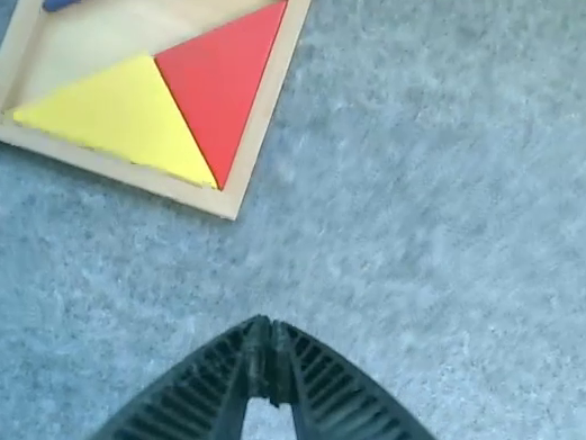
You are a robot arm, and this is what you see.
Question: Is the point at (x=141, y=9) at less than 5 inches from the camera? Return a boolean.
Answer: False

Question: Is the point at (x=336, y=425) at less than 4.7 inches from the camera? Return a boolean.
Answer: True

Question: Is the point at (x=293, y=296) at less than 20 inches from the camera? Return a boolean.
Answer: True

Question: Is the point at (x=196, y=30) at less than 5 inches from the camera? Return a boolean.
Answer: False

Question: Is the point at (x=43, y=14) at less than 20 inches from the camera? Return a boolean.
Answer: True

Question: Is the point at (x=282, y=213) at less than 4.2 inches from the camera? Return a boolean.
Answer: False

